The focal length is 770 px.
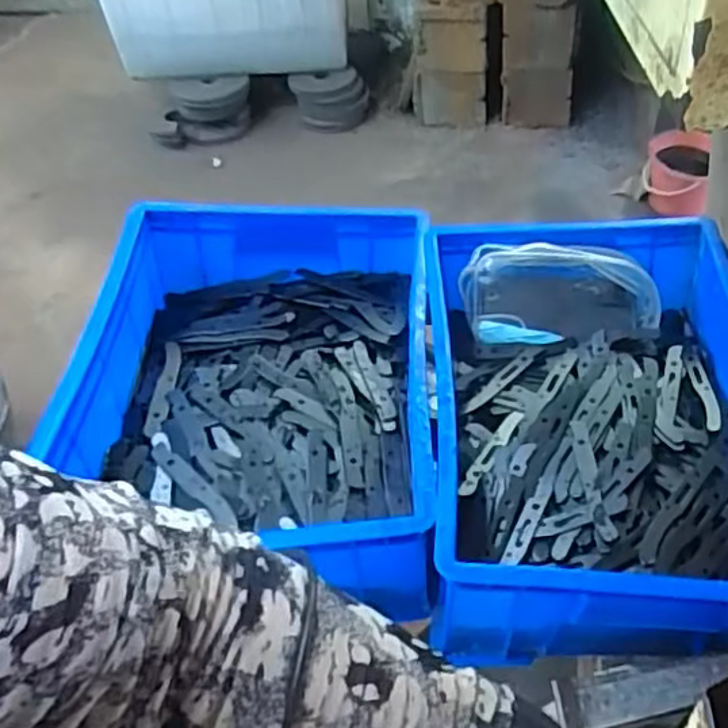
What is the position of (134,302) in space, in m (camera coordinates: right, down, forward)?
(-0.214, -0.064, 0.797)

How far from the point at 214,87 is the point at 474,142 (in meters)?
0.759

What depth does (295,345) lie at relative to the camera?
0.806m

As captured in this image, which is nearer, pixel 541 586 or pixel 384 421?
pixel 541 586

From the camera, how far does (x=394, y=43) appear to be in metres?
2.493

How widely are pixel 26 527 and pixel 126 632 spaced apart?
48 mm

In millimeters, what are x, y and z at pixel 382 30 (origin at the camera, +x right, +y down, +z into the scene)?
(68, -1138, 2561)

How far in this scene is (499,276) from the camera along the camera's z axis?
2.599ft

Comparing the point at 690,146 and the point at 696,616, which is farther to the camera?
the point at 690,146

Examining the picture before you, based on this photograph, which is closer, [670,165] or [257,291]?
[257,291]

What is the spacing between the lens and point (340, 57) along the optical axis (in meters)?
2.253

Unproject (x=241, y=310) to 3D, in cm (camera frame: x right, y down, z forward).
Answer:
(-12.2, -6.0, 84.8)

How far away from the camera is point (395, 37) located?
2.501 m

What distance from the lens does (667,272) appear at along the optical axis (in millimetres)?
804

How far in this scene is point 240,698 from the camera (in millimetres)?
295

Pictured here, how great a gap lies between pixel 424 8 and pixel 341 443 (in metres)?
1.773

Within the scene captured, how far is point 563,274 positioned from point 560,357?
0.091 m

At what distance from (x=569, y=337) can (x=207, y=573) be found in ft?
1.849

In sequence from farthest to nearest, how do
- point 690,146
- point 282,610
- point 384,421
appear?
1. point 690,146
2. point 384,421
3. point 282,610

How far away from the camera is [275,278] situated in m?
0.881

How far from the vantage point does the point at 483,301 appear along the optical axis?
79.5 cm

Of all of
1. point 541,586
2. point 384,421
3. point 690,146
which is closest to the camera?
point 541,586

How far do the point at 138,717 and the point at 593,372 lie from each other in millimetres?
552
